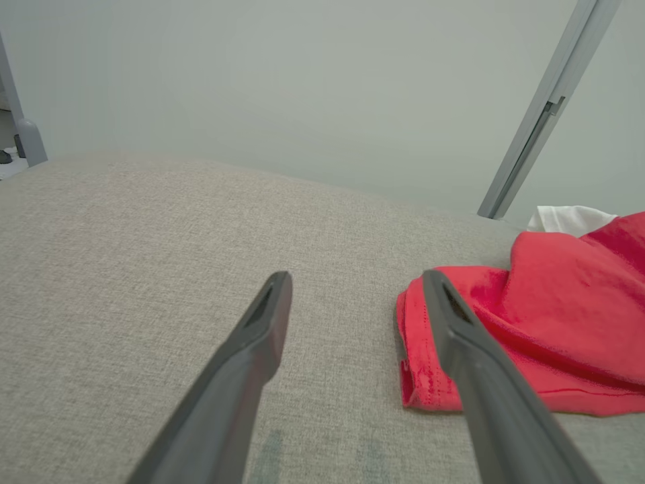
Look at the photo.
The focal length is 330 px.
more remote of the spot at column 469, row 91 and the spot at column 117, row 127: the spot at column 117, row 127
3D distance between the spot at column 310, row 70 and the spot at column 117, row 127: 0.407 m
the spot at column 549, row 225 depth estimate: 0.358 m
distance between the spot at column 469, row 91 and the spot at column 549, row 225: 0.329 m
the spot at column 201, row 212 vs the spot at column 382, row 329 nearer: the spot at column 382, row 329
